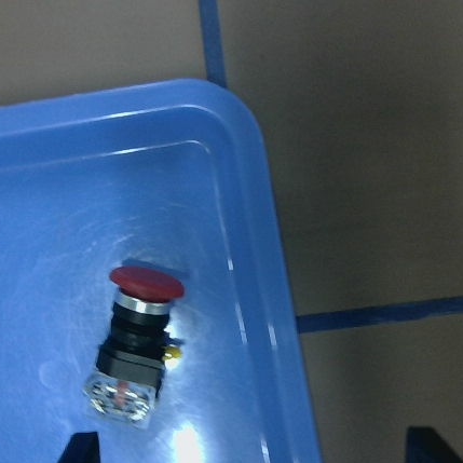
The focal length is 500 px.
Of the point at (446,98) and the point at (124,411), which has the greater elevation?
The point at (124,411)

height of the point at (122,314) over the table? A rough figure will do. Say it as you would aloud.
Three centimetres

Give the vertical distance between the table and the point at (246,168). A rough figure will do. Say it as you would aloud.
Three centimetres

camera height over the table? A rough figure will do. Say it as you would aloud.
Twenty-seven centimetres

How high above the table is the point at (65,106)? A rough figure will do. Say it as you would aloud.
Three centimetres

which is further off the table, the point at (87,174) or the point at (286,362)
The point at (286,362)

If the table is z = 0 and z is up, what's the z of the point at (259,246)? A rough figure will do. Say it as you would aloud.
Three centimetres

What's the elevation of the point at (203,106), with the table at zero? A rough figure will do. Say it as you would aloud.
Three centimetres

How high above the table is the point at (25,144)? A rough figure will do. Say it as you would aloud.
Two centimetres

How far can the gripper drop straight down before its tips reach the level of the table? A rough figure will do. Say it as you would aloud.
Twelve centimetres

